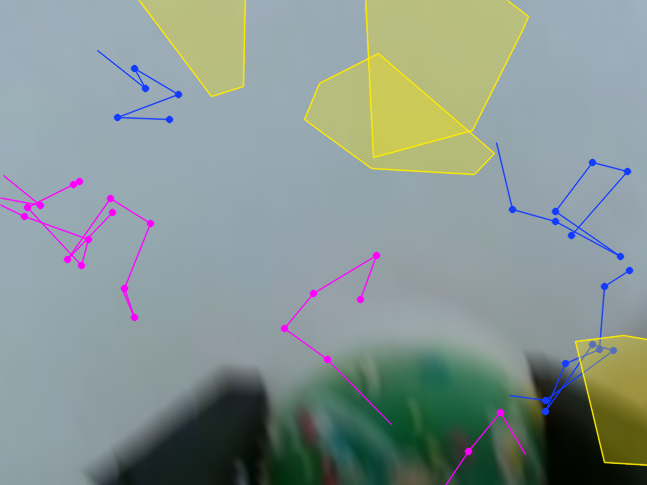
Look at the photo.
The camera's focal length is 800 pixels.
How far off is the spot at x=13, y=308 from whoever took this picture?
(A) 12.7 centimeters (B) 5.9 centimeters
A
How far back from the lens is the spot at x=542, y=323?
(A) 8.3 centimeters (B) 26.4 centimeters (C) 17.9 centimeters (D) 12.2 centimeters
D
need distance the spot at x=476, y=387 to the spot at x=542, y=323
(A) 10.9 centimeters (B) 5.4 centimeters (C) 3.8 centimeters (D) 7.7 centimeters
C
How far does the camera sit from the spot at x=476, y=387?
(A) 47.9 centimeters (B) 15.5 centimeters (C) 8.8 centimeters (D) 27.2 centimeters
C
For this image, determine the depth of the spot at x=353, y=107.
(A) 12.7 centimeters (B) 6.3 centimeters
A
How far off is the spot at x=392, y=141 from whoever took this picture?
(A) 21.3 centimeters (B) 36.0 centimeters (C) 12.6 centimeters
C
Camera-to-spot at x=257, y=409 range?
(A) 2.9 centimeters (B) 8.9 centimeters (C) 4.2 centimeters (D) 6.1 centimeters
B
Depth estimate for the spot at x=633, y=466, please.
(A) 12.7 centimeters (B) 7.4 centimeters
B
